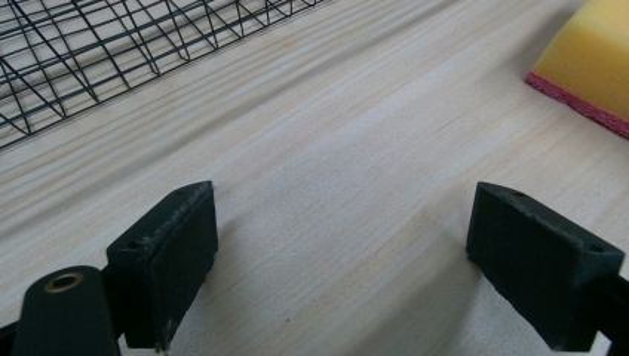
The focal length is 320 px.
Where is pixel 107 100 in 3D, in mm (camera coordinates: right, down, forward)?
(-86, -32, 133)

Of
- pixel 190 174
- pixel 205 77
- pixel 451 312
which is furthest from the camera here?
pixel 205 77

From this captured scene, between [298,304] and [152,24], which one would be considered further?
[152,24]

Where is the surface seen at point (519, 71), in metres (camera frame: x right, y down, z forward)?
(0.090, -0.047, 0.141)

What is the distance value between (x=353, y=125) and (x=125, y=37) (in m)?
0.117

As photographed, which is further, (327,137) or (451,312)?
(327,137)

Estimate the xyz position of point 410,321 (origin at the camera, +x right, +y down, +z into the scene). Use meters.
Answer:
(0.028, 0.042, 0.094)

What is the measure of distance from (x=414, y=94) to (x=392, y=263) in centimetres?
7.2

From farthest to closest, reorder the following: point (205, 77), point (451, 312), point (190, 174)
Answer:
point (205, 77) > point (190, 174) > point (451, 312)

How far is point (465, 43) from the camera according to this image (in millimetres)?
149

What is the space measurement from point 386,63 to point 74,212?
0.135 meters

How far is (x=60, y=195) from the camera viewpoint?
11.3 centimetres

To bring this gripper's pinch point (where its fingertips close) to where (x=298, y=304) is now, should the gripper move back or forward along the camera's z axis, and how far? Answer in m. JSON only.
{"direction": "back", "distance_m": 0.017}

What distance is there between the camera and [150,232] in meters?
0.065

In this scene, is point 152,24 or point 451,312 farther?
point 152,24

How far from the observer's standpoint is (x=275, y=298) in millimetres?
97

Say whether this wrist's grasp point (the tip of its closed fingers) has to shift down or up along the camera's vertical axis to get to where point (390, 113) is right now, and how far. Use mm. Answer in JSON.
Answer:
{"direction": "up", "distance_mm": 34}

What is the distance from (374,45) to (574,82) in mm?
81

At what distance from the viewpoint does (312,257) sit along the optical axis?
0.103 metres

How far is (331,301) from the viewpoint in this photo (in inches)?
3.81

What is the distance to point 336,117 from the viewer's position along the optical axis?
0.422 feet

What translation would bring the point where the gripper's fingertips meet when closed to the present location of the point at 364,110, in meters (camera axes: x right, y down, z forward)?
(0.010, -0.035, 0.017)

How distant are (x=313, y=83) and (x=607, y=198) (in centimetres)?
11.6

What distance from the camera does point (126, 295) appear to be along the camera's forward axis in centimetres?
6.1

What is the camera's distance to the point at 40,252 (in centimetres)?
10.3

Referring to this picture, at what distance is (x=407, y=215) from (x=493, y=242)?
3.2cm

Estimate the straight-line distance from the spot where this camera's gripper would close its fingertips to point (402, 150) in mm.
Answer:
31
